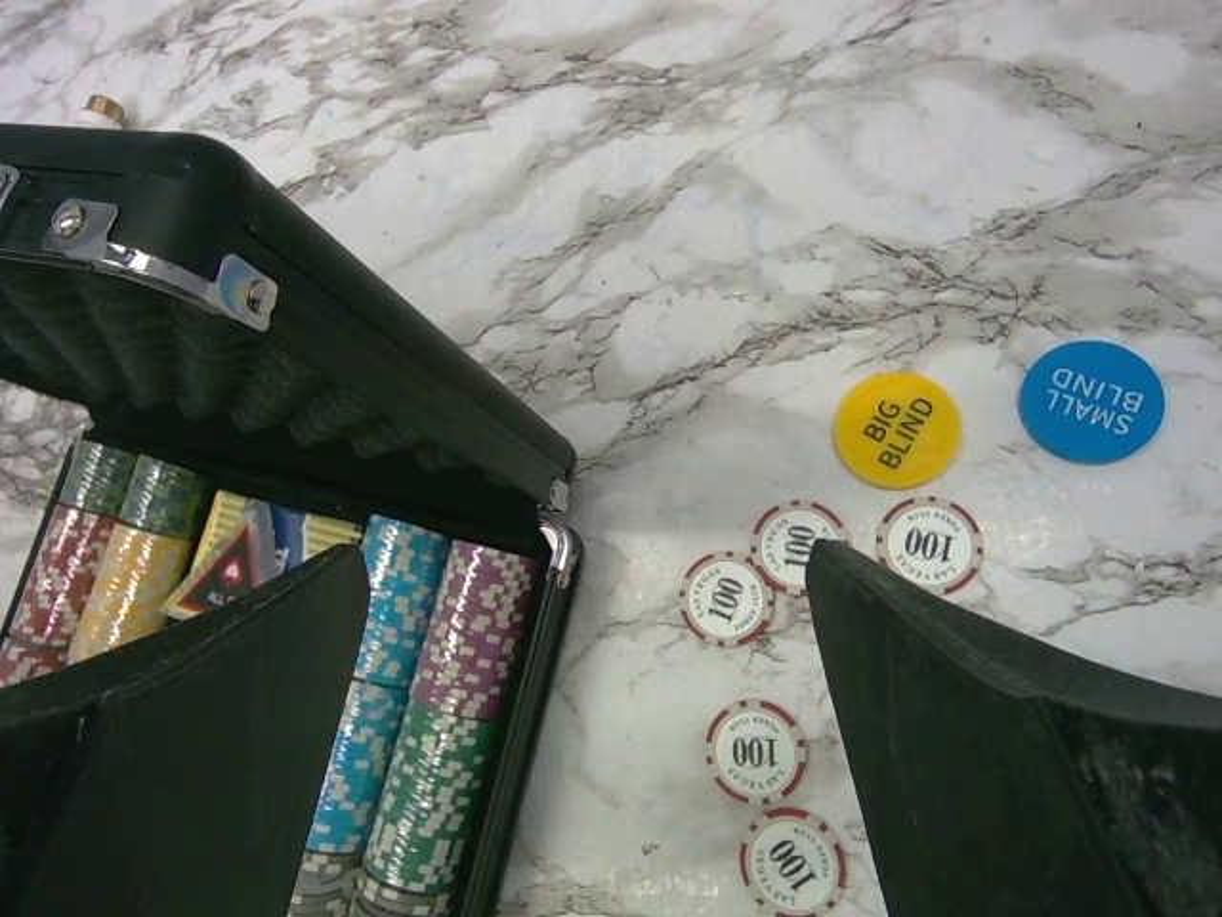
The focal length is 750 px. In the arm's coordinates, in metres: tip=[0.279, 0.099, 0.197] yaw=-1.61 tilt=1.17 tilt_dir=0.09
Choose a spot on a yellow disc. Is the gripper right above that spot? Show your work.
Yellow disc: pixel (896, 428)
Where the gripper would land: (730, 624)
Gap right in the image ≈ 0.075 m
Gap up in the image ≈ 0.077 m
Image right, in the arm's axes = (cos(yaw), sin(yaw)) = (cos(-1.61), sin(-1.61)) = (-0.039, -0.999)
Image up, in the arm's axes = (-sin(yaw), cos(yaw)) = (0.999, -0.039)
Move = gap right · image right + gap up · image up = 0.075 · (-0.039, -0.999) + 0.077 · (0.999, -0.039) = (0.074, -0.078) m
Target = tip + move = (0.279, 0.099) + (0.074, -0.078) = (0.353, 0.021) m
Distance to move = √(0.074² + (-0.078)²) = 0.108 m
Lined up (within 0.02 m)? 0.108 ≥ 0.02, so no
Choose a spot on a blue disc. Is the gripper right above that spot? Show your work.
Blue disc: pixel (1091, 400)
Where the gripper would land: (730, 624)
Gap right in the image ≈ 0.148 m
Gap up in the image ≈ 0.081 m
Image right, in the arm's axes = (cos(yaw), sin(yaw)) = (cos(-1.61), sin(-1.61)) = (-0.039, -0.999)
Image up, in the arm's axes = (-sin(yaw), cos(yaw)) = (0.999, -0.039)
Move = gap right · image right + gap up · image up = 0.148 · (-0.039, -0.999) + 0.081 · (0.999, -0.039) = (0.075, -0.151) m
Target = tip + move = (0.279, 0.099) + (0.075, -0.151) = (0.354, -0.052) m
Distance to move = √(0.075² + (-0.151)²) = 0.169 m
Lined up (within 0.02 m)? 0.169 ≥ 0.02, so no
